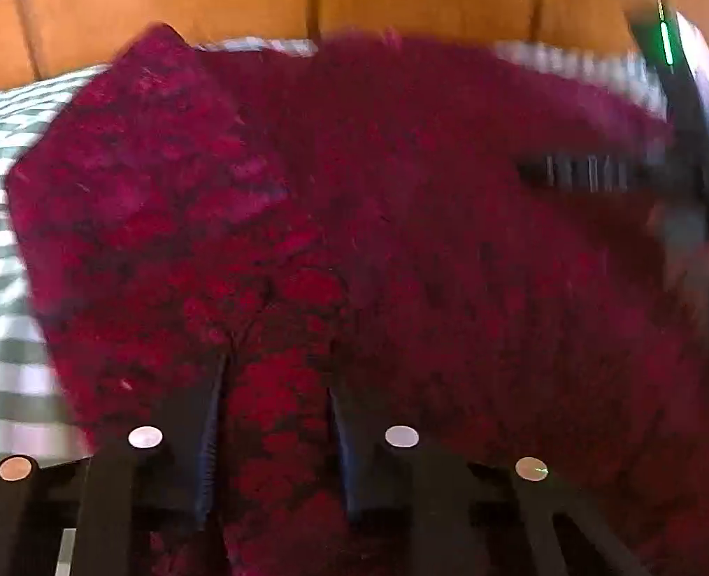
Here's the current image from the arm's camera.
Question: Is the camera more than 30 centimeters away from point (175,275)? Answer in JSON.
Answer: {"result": false}

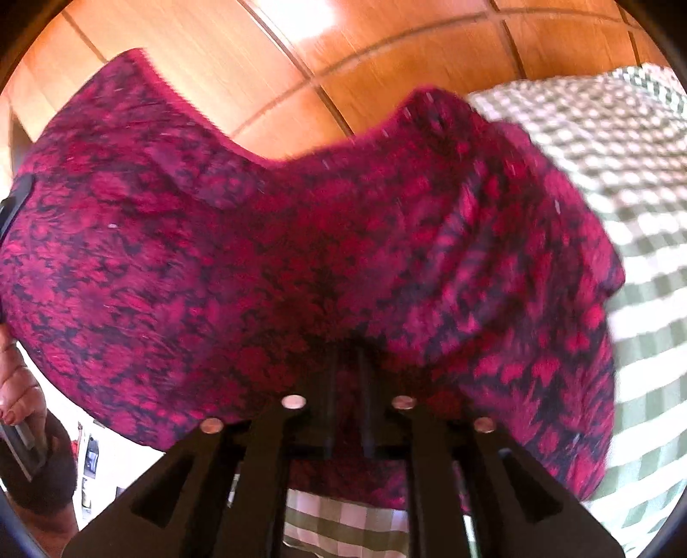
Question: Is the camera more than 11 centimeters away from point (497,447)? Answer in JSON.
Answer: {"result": false}

